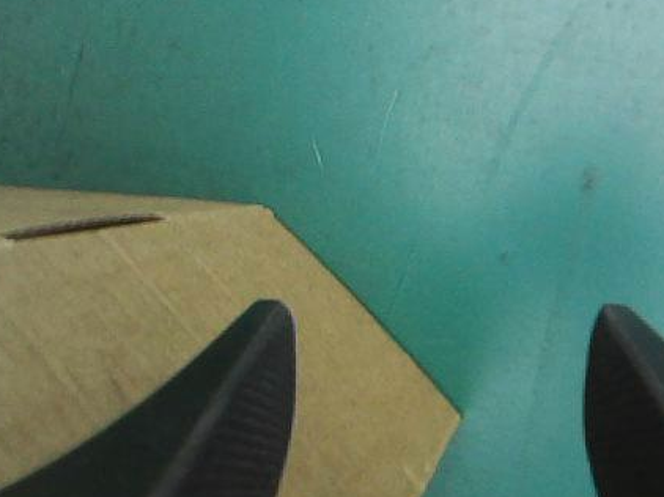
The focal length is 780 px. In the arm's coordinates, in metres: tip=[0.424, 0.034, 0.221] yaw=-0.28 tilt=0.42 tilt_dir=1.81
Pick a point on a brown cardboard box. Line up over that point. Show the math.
Brown cardboard box: at (60, 323)
Going straight down, the gripper lands at: (523, 253)
Offset right in the picture ≈ -0.085 m
Offset up in the picture ≈ -0.005 m
Picture right, in the arm's axes = (cos(yaw), sin(yaw)) = (cos(-0.28), sin(-0.28)) = (0.961, -0.276)
Picture up, in the arm's axes = (-sin(yaw), cos(yaw)) = (0.276, 0.961)
Move = offset right × picture right + offset up × picture up = -0.085 × (0.961, -0.276) + (-0.005) × (0.276, 0.961) = (-0.083, 0.019) m
Target = tip + move = (0.424, 0.034) + (-0.083, 0.019) = (0.341, 0.053) m
Length of the move = √((-0.083)² + 0.019²) = 0.085 m
Lined up to begin with (within 0.02 m)? 0.085 ≥ 0.02, so no
